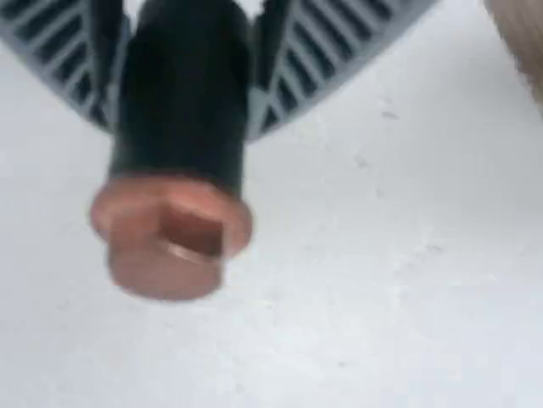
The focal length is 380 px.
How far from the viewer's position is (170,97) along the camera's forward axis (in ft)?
0.337

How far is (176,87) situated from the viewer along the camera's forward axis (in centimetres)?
10.4

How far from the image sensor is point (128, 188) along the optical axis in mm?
94

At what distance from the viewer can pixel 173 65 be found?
0.107 m

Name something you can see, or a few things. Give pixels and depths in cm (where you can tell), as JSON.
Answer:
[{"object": "black sleeve", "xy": [183, 84], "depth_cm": 10.5}, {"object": "bolt", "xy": [170, 234]}, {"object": "white sheet", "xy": [382, 298]}]
